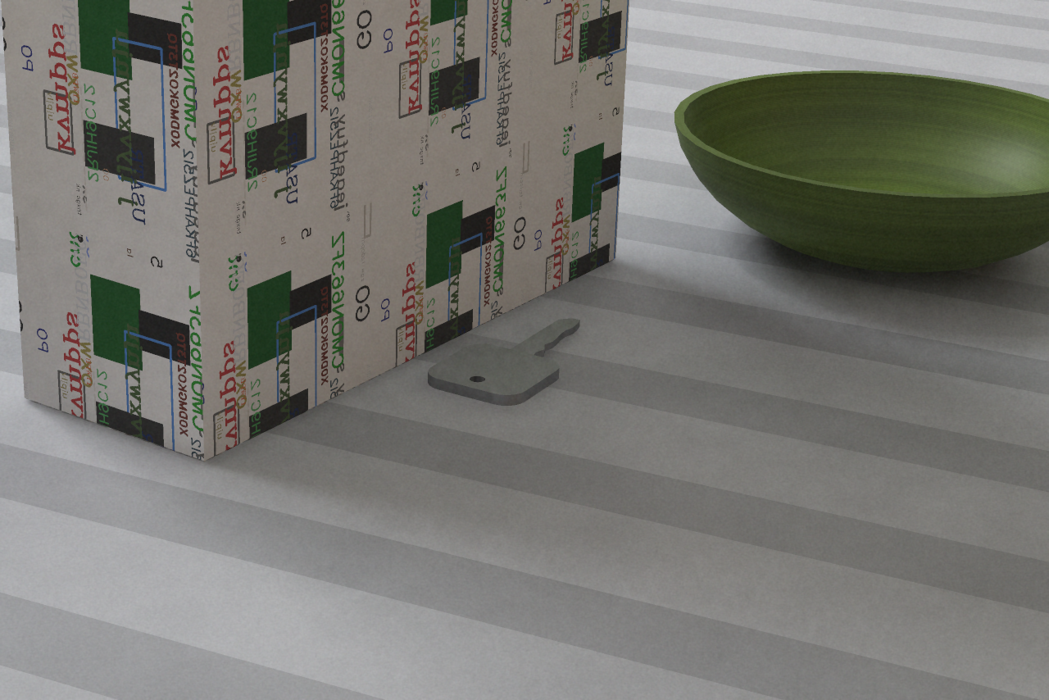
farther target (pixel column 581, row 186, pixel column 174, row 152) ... pixel column 581, row 186
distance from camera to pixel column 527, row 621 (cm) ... 43.1
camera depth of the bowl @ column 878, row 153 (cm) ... 70.2
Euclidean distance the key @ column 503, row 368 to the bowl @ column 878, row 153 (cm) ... 21.0
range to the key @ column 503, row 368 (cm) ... 54.6
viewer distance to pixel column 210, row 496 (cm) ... 47.9
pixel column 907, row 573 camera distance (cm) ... 45.6
